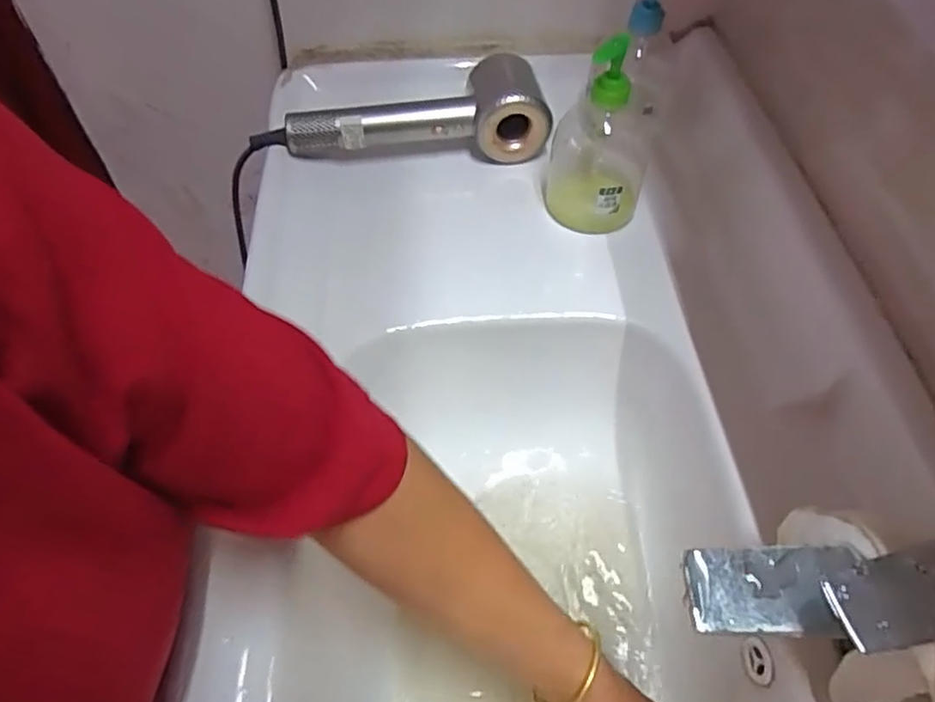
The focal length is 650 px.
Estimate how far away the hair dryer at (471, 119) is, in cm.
65.6
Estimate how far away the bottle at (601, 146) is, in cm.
56.0
